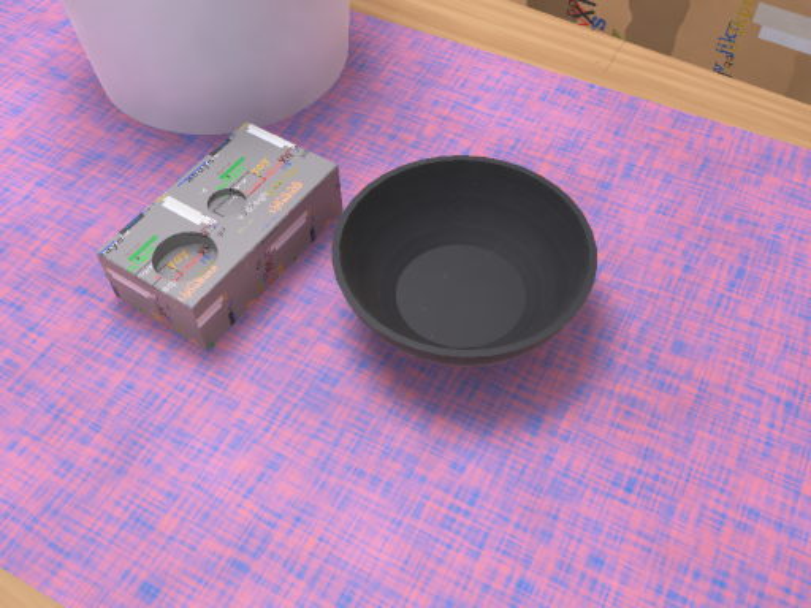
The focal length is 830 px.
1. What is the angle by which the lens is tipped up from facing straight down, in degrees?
37
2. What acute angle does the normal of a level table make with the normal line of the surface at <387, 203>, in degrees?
66
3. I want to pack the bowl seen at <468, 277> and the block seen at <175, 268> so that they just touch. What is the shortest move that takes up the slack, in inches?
0.9
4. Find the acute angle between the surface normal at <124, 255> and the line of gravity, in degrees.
1
